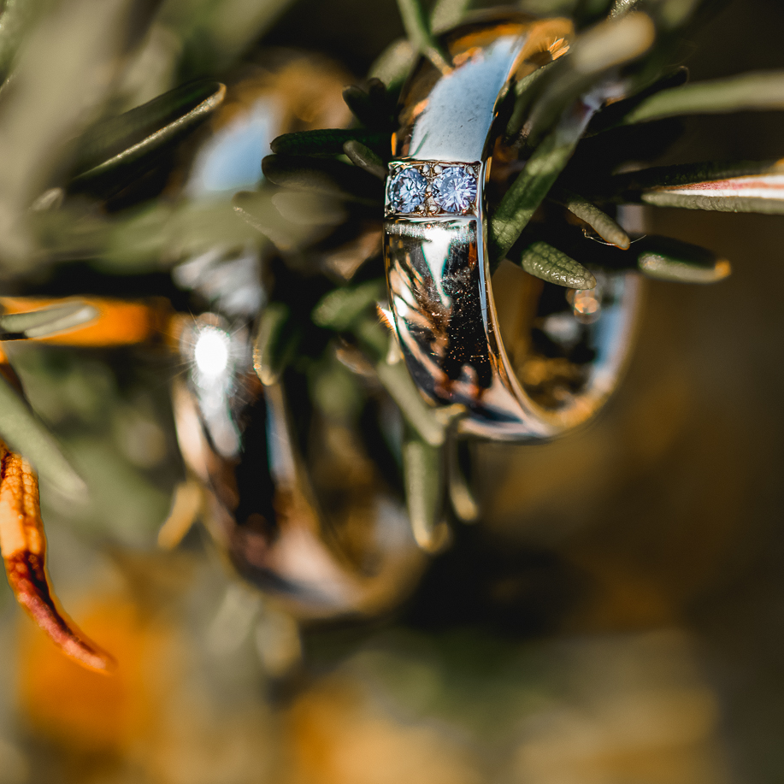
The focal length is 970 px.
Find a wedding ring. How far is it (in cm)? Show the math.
Position in the image: (274, 433)
Edges: (211, 128), (337, 616)
Size in the image = √((337 - 211)² + (616 - 128)²) = 504 px
Physical size ≈ 2.7 cm
Distance from the camera = focal length × physical size / size in the image = 970 × 2.7 / 504 = 5.2 cm
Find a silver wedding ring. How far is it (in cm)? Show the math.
Position in the image: (452, 274)
Edges: (449, 32), (522, 438)
Size in the image = √((522 - 449)² + (438 - 32)²) = 413 px
Physical size ≈ 1.7 cm
Distance from the camera = focal length × physical size / size in the image = 970 × 1.7 / 413 = 4.0 cm
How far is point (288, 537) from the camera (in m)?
0.051
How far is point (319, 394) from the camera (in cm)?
5.3
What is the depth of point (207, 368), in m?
0.051
